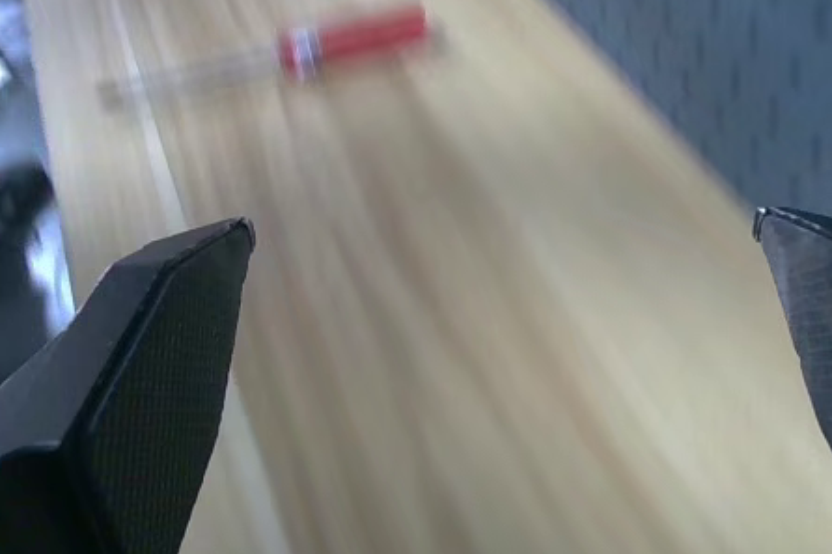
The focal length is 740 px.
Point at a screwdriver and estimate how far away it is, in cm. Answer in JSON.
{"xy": [310, 47], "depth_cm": 40.2}
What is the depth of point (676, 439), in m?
0.27
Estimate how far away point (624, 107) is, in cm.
38.6
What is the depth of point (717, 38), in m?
0.32
